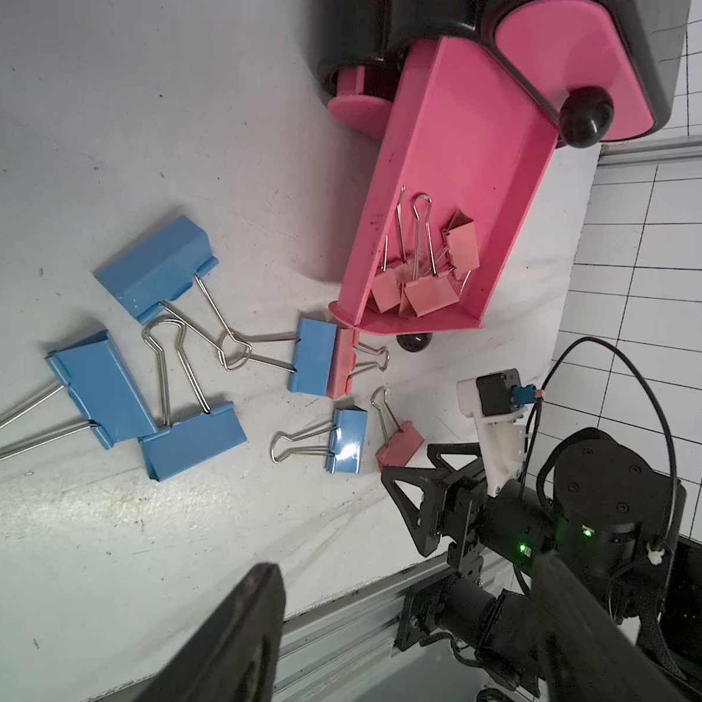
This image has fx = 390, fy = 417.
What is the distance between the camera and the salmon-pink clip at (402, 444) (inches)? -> 15.9
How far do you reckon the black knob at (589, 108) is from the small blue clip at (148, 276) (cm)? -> 25.3
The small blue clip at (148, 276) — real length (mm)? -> 51
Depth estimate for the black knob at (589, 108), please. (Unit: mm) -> 225
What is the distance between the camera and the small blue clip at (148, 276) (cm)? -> 19.4
